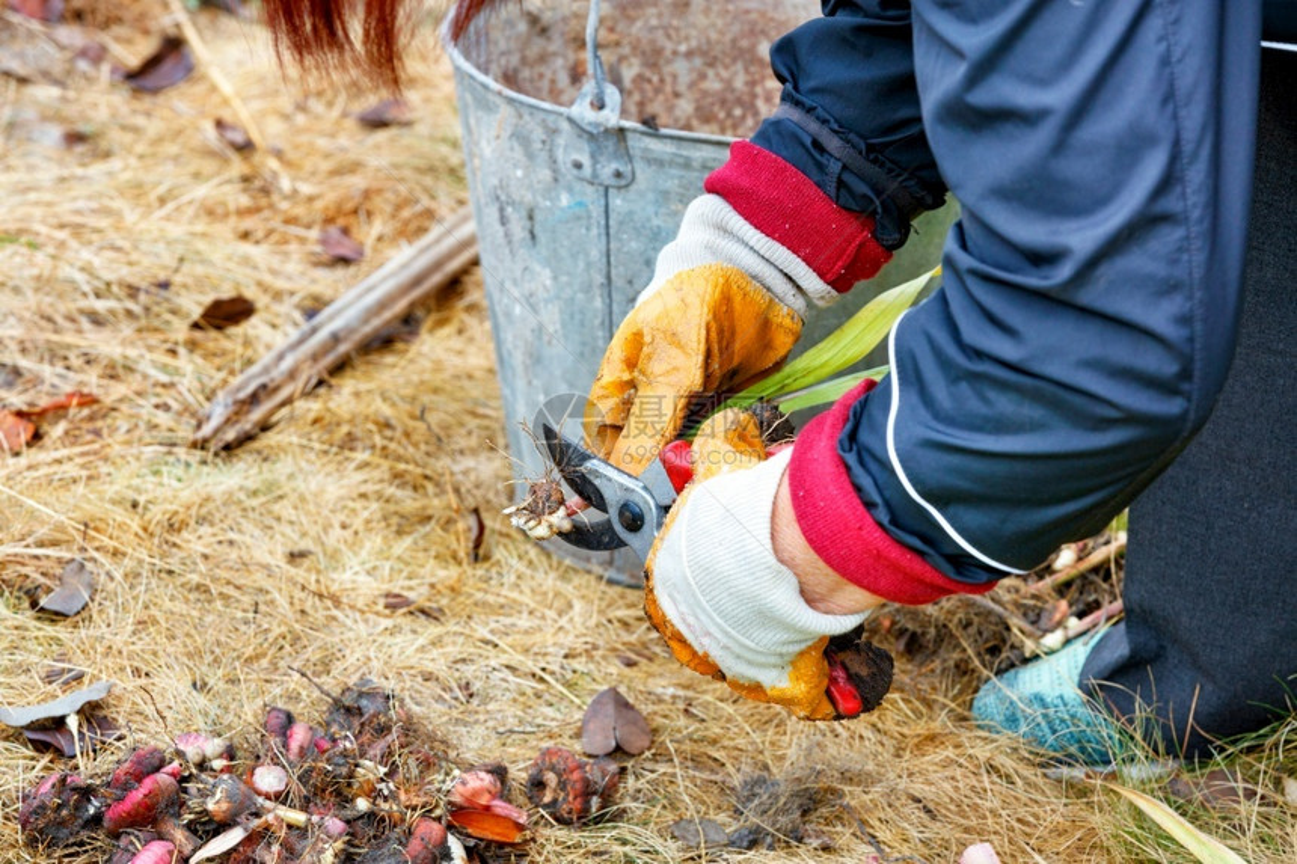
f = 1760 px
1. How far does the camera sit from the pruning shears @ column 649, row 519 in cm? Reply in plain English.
From the lens, the pruning shears @ column 649, row 519 are about 83.4 centimeters away.
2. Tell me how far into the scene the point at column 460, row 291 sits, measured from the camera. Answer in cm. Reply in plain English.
The estimated depth of the point at column 460, row 291 from the camera is 150.1 centimeters.
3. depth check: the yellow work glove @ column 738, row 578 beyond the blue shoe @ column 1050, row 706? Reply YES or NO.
NO
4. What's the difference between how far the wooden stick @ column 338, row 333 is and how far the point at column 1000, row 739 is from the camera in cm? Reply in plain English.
The depth offset of the wooden stick @ column 338, row 333 relative to the point at column 1000, row 739 is 31.6 centimeters.
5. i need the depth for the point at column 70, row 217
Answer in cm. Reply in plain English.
The camera sees the point at column 70, row 217 at a depth of 146.8 centimeters.
